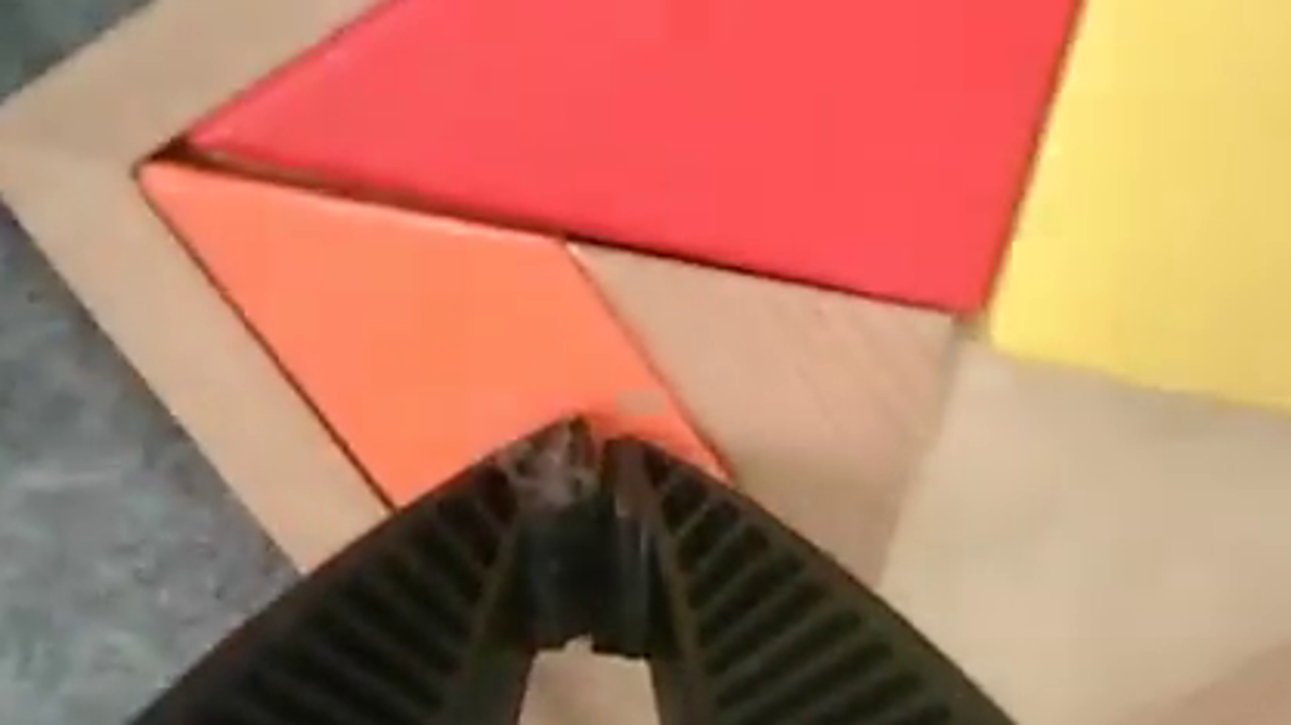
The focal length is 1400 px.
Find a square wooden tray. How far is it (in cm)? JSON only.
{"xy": [109, 165], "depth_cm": 11.5}
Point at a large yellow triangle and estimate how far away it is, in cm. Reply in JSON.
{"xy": [1255, 119], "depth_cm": 12.2}
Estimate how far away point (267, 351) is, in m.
0.119
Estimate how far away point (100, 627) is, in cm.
13.4
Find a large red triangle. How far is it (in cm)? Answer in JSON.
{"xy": [760, 26], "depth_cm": 11.4}
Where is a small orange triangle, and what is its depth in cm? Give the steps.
Pixel: (404, 320)
Opposite edges: (319, 413), (540, 238)
Size in the image = sqrt((540 - 319)^2 + (413 - 238)^2) = 282 px
True size: about 2.4 cm
Distance = focal length * true size / size in the image = 1400 * 2.4 / 282 = 11.9 cm
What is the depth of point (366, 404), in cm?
12.1
